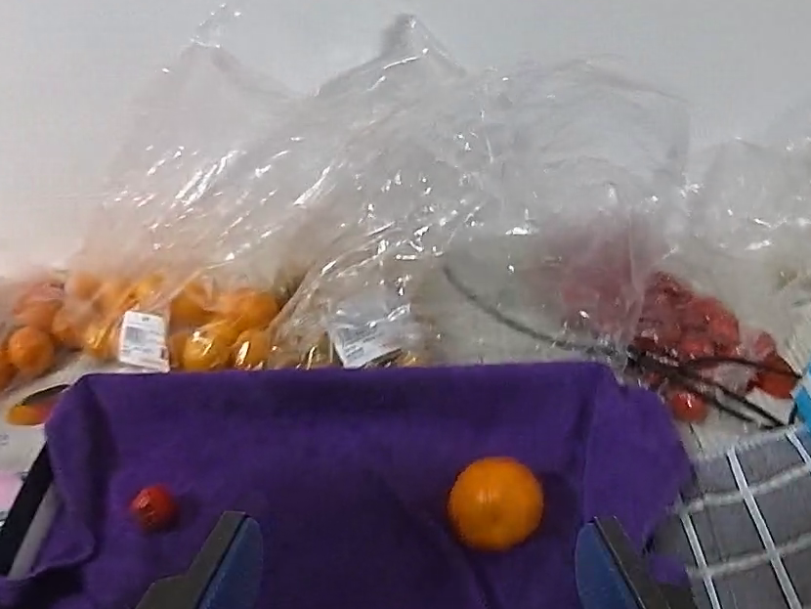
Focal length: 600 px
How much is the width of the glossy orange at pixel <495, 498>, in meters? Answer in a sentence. The breadth of the glossy orange at pixel <495, 498> is about 0.043 meters.
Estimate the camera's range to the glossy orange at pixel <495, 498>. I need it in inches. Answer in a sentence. Relative to the camera, the glossy orange at pixel <495, 498> sits at a depth of 10.1 inches.
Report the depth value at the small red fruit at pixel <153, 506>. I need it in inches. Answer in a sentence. Looking through the camera, the small red fruit at pixel <153, 506> is about 11.1 inches away.
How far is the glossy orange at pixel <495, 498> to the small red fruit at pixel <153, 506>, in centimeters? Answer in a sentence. In the real scene, the glossy orange at pixel <495, 498> and the small red fruit at pixel <153, 506> are separated by 17.2 centimeters, point to point.
